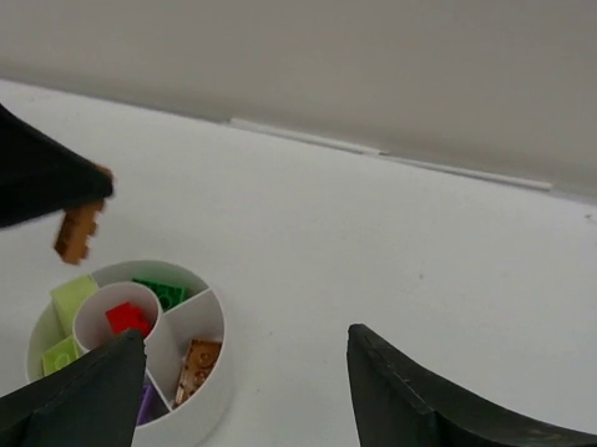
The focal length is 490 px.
**Question:** Check whether the red lego lies right of the TCP. Yes or no?
**Answer:** No

**Question:** Give the along-axis distance from the fingertip plane to the red lego. In mm, please. Roughly is fine.
**Answer:** 125 millimeters along the approach axis.

**Question:** Left or right: where is the green brick at (170, 294) relative to the jaws?
**Answer:** Left, as far as I can tell.

**Question:** Along the line the hand is pointing, how far ahead of the fingertips does the green brick at (170, 294) lie, in mm? Roughly is fine.
**Answer:** It's 169 millimeters.

